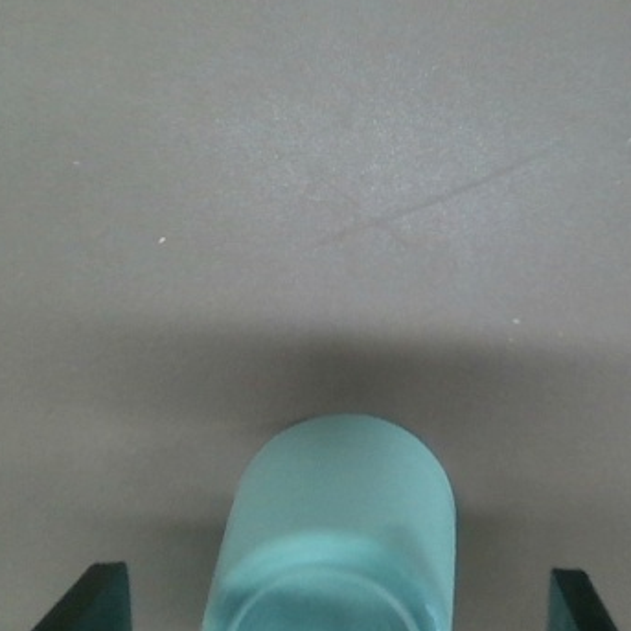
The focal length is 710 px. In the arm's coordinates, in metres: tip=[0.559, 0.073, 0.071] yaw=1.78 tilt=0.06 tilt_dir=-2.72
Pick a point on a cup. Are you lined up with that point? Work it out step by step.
Cup: pixel (333, 591)
Spot straight below the gripper: (345, 585)
Gap right in the picture ≈ -0.002 m
Gap up in the picture ≈ 0.005 m
Picture right, in the arm's axes = (cos(yaw), sin(yaw)) = (cos(1.78), sin(1.78)) = (-0.208, 0.978)
Picture up, in the arm's axes = (-sin(yaw), cos(yaw)) = (-0.978, -0.208)
Move = gap right · picture right + gap up · picture up = -0.002 · (-0.208, 0.978) + 0.005 · (-0.978, -0.208) = (-0.004, -0.003) m
Goal = tip + move = (0.559, 0.073) + (-0.004, -0.003) = (0.555, 0.070) m
Distance to move = √((-0.004)² + (-0.003)²) = 0.005 m
Lined up (within 0.02 m)? 0.005 < 0.02, so yes
